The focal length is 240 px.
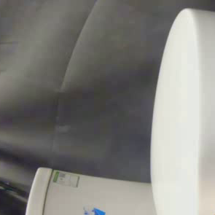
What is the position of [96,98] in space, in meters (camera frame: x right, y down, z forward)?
(-0.035, -0.032, 0.747)

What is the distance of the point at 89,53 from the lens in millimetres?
667

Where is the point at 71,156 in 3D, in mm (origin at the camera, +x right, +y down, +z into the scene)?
(-149, 195, 891)

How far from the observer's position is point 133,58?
661 mm

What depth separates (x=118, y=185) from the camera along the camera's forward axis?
546mm

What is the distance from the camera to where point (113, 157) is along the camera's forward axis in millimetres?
880

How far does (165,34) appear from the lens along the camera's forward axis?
1.994 ft

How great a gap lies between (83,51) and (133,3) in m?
0.194

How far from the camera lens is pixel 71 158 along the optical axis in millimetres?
900

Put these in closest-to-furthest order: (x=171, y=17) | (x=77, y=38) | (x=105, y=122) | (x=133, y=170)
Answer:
1. (x=171, y=17)
2. (x=77, y=38)
3. (x=105, y=122)
4. (x=133, y=170)

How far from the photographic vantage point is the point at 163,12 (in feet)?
1.880

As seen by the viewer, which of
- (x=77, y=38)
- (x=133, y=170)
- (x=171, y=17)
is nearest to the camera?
(x=171, y=17)

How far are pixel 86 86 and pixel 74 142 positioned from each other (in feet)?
0.809

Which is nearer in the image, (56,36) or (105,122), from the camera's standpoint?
(56,36)

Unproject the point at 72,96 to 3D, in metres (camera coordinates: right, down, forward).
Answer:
(-0.114, -0.037, 0.753)

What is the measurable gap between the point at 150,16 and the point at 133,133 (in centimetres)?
42.7

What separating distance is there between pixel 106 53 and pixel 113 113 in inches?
8.59

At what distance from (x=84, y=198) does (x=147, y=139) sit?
15.38 inches

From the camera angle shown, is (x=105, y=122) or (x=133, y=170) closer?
(x=105, y=122)

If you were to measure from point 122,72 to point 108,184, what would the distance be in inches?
13.57

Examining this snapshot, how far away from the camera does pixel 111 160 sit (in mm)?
886

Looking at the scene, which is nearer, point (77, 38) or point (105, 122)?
point (77, 38)

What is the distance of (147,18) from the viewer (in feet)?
1.934
